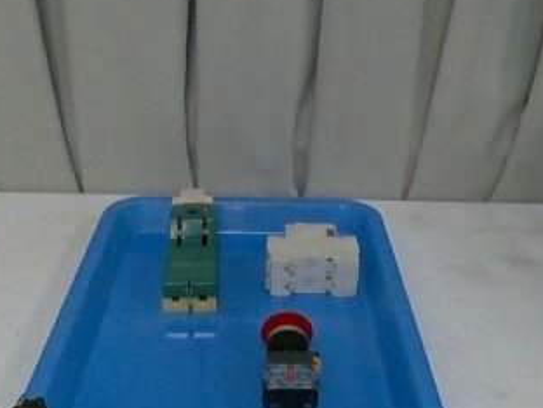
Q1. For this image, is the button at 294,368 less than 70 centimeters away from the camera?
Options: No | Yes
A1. Yes

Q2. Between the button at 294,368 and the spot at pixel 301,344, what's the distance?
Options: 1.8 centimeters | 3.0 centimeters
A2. 3.0 centimeters

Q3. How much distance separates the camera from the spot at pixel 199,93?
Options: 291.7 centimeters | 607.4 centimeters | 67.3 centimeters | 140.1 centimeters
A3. 67.3 centimeters

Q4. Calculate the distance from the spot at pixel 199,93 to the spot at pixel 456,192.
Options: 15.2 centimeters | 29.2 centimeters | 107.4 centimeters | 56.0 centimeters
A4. 29.2 centimeters

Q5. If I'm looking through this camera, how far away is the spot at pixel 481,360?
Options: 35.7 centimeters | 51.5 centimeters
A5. 51.5 centimeters

